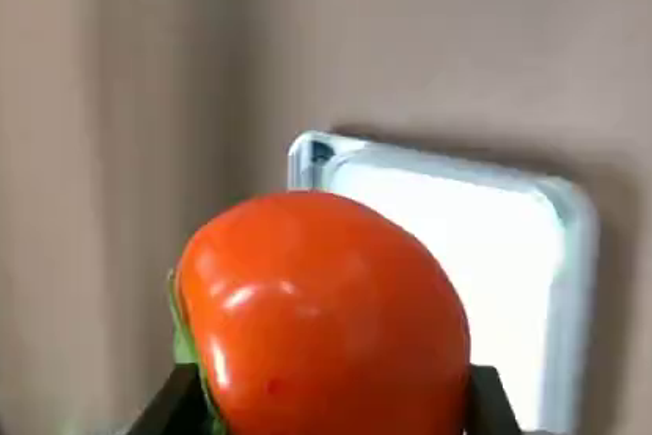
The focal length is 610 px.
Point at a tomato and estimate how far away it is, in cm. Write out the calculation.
Location: (327, 318)
Edges: (207, 387), (469, 343)
Span in pixels = √((469 - 207)² + (387 - 343)²) = 266 px
Physical span ≈ 5.9 cm
Distance from the camera = focal length · physical span / span in pixels = 610 · 5.9 / 266 = 13.5 cm
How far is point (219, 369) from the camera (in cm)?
12.5
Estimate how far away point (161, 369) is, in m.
0.642
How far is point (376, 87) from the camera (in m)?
0.364
